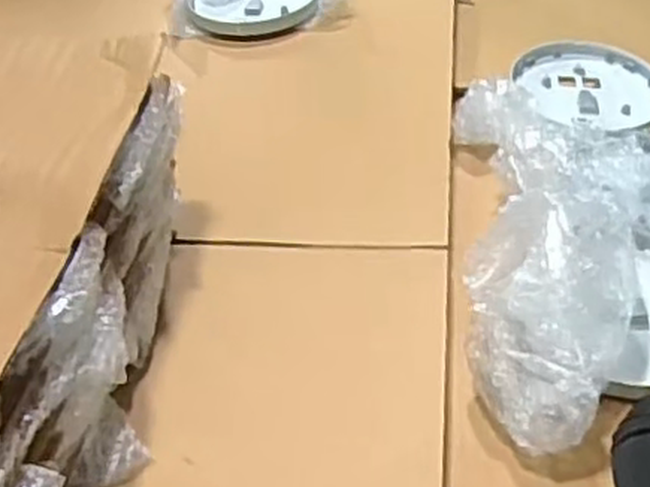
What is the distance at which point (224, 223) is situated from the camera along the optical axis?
655 millimetres

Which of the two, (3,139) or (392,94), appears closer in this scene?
(3,139)

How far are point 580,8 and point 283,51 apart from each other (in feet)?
1.13

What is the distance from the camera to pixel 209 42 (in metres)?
0.84

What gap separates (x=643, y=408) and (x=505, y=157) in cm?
21.9

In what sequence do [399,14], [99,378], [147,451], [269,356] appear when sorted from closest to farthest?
[99,378] → [147,451] → [269,356] → [399,14]

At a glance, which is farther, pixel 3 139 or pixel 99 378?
pixel 3 139

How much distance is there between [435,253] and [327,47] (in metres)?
0.29

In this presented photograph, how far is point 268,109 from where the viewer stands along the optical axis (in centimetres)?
76.4

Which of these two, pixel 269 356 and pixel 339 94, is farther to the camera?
pixel 339 94

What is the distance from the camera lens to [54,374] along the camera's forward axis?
42.1 centimetres

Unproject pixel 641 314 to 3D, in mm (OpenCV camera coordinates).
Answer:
(213, 48, 587)

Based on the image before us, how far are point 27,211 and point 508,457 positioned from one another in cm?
30.2

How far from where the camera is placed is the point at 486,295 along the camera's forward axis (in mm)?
521

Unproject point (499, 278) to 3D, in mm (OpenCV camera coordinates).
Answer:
(106, 21, 532)

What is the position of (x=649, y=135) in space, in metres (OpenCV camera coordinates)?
(0.269, -0.090, 0.718)

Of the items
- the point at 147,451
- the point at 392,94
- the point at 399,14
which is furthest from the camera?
the point at 399,14

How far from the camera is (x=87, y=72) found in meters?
0.54

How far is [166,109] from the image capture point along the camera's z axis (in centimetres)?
55.4

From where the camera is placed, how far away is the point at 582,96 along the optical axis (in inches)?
30.70

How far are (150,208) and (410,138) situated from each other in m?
0.26

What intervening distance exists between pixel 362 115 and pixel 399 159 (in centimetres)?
6.7

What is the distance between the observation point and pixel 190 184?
68.6 cm
